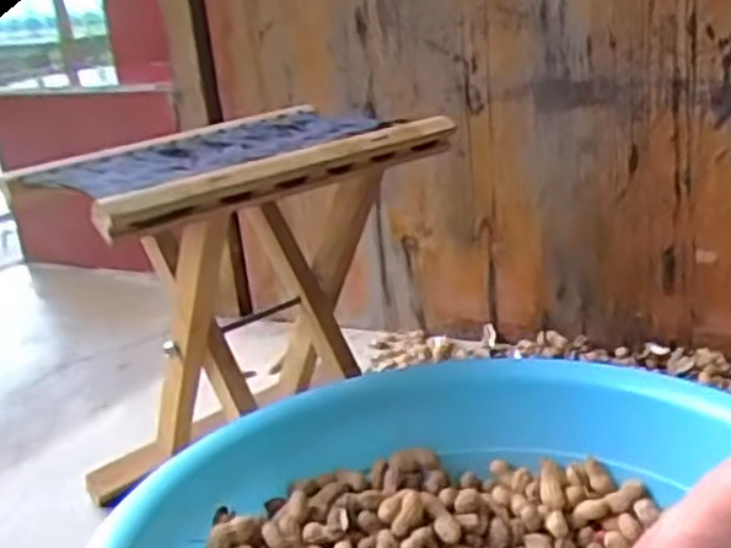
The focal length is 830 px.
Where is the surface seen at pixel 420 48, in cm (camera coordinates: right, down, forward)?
(6.7, -27.5, 101.0)

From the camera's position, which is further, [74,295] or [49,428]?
[74,295]

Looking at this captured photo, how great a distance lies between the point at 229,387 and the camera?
0.758 m

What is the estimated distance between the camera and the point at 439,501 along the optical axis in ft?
2.044

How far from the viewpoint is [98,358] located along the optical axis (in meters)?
1.149

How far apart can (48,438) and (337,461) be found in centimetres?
45.9

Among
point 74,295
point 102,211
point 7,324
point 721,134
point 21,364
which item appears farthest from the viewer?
point 74,295

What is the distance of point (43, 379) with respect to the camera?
3.677ft

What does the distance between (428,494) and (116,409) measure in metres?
0.509

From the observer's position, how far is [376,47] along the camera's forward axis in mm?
1057

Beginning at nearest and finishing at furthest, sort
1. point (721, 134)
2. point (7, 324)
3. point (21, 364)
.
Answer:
point (721, 134) < point (21, 364) < point (7, 324)

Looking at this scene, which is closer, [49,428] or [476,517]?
[476,517]

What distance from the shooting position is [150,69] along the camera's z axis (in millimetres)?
1728

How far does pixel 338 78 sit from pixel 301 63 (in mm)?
52

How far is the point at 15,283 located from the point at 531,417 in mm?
1224

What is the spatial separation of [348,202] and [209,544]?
0.351m

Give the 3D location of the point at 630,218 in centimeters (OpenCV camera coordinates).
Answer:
(30.3, -6.4, 93.3)

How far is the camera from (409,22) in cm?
101.9

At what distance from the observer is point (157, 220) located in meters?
0.581

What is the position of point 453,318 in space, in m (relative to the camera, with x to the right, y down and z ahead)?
(0.120, 0.061, 1.121)

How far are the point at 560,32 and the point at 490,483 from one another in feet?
1.676

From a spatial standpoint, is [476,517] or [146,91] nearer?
[476,517]

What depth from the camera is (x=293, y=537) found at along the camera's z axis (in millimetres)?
568
